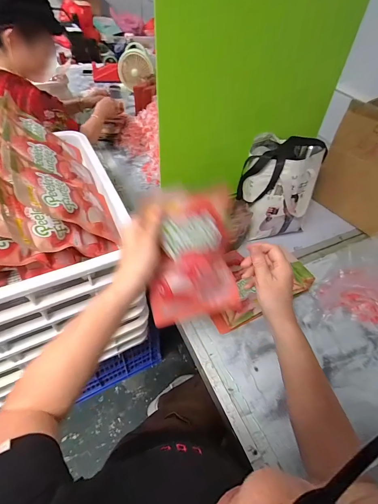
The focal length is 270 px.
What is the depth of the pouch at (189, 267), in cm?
42.5
